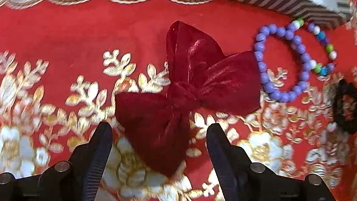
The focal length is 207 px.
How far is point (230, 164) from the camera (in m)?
0.08
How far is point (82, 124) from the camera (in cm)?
14.2
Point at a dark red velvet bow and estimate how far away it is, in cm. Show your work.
Location: (184, 94)
Endpoints: (125, 135), (229, 55)
Span in the image = √((229 − 125)² + (135 − 55)²) = 131 px
Actual span ≈ 9.0 cm
Depth = focal length × actual span ÷ span in the image = 207 × 9.0 ÷ 131 = 14.2 cm
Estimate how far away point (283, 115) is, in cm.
15.6
